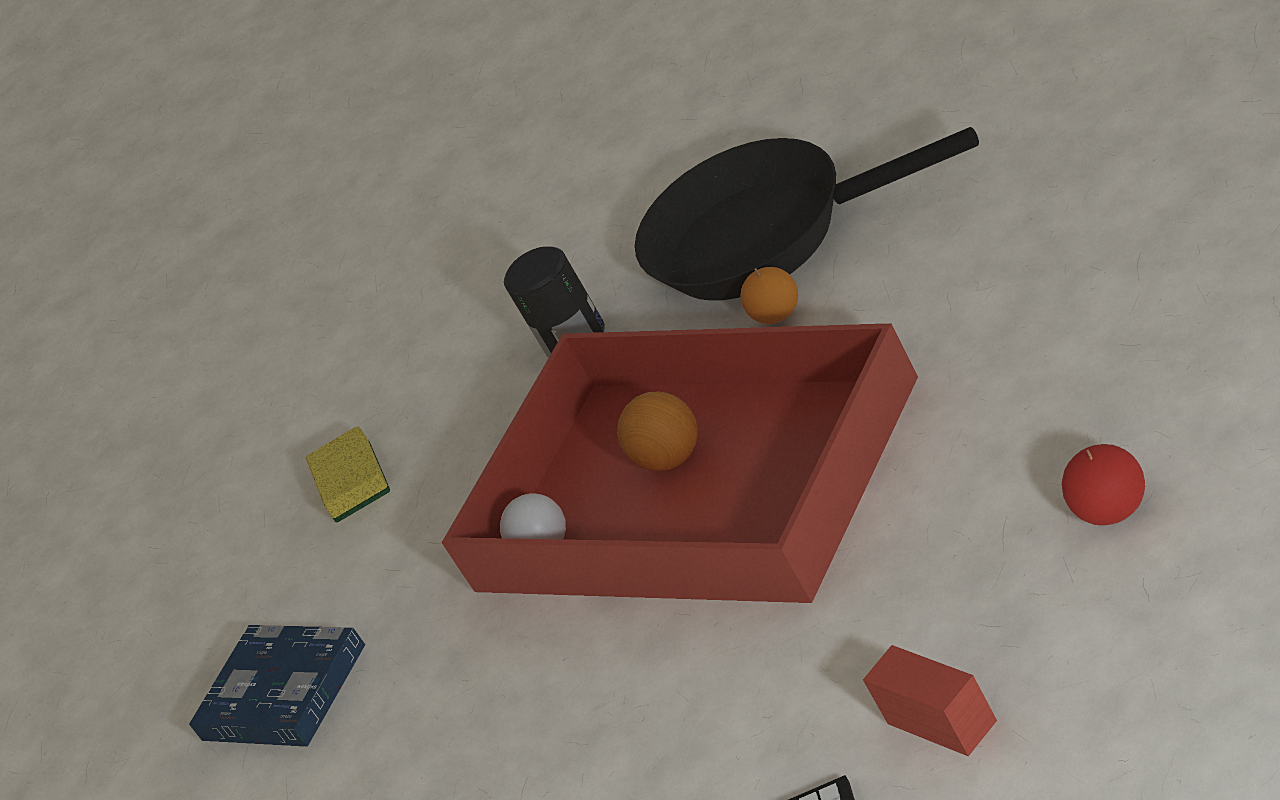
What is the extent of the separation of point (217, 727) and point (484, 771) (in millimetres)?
333

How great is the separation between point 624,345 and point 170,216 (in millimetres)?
981

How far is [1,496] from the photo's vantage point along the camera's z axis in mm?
3403

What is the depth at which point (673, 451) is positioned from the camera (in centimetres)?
284.5

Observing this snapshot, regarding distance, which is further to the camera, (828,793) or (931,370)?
(931,370)

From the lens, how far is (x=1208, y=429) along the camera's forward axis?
260.2 cm

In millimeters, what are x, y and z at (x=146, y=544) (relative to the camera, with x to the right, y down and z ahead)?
(-557, 163, 3198)

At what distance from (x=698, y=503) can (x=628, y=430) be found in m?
0.10

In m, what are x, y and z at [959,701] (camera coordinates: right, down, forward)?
(0.272, 0.256, 2.410)

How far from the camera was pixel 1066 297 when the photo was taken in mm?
2826

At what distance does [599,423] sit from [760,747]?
0.55 meters

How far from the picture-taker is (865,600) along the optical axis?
2.63 metres

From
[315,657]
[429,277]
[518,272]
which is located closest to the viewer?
[315,657]

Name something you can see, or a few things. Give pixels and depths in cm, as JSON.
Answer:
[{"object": "box", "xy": [277, 685], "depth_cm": 286.4}, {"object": "block", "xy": [930, 700], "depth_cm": 241.5}]

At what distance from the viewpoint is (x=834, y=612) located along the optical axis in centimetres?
263.7

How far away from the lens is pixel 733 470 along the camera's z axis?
112.04 inches

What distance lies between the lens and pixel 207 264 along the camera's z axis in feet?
11.80

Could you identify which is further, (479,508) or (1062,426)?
(479,508)
